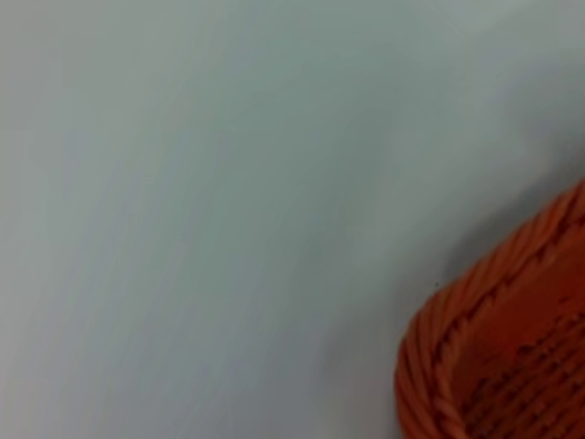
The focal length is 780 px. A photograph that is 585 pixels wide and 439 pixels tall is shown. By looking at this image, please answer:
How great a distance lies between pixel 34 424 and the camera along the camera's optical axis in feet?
0.817

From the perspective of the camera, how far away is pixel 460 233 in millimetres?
326

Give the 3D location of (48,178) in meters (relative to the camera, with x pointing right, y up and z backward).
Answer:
(-0.086, 0.014, -0.280)

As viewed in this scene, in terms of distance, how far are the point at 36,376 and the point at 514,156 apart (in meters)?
0.219

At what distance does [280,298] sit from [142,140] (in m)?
0.079

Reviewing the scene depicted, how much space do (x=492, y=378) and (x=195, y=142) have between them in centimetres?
14.4

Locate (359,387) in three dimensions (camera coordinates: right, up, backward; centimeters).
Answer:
(2.4, -6.1, -28.7)

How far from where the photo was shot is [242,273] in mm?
289

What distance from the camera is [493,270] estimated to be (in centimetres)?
22.2

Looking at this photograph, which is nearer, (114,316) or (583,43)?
(114,316)

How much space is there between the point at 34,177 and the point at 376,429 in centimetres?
15.0

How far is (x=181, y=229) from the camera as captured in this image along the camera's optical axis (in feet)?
0.946

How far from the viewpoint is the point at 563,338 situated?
0.313 meters

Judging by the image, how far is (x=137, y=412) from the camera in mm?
259

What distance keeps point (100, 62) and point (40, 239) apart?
0.076m

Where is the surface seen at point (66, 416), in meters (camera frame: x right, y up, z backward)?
(-0.071, -0.062, -0.253)

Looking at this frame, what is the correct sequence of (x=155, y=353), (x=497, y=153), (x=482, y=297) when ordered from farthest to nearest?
(x=497, y=153) → (x=155, y=353) → (x=482, y=297)

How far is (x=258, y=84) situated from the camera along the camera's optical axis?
322 millimetres

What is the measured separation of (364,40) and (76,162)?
5.50 inches

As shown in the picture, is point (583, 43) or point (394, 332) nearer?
point (394, 332)

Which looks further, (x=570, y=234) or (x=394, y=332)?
(x=394, y=332)

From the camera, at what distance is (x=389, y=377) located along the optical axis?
0.291 metres

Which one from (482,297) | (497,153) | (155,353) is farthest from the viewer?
(497,153)
